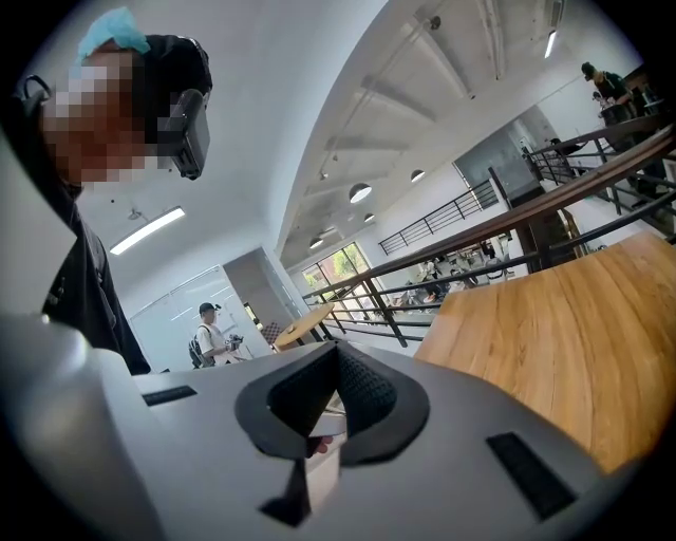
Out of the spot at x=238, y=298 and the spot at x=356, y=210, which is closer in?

The spot at x=238, y=298

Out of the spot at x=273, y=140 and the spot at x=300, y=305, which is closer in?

The spot at x=273, y=140

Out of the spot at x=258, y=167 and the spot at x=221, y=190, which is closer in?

The spot at x=258, y=167

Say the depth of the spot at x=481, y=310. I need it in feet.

1.5 ft

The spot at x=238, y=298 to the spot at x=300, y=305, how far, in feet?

3.8 ft

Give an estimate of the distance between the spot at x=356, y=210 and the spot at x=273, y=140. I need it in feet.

18.5 ft

